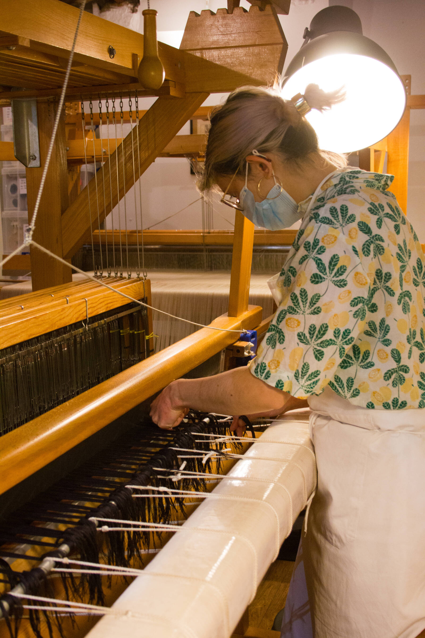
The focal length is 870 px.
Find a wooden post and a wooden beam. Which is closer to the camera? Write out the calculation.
Wooden post: at (49, 201), depth ≈ 237.9 cm
Wooden beam: at (194, 237), depth ≈ 349.2 cm
Compare the depths: 237.9 < 349.2
Closer to the camera: wooden post
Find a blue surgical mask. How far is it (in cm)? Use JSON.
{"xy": [270, 207], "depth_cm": 184.9}
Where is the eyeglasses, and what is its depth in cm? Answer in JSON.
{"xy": [229, 201], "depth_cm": 193.8}
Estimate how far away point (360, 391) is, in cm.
170.1
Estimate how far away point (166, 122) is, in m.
2.321
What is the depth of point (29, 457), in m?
1.519
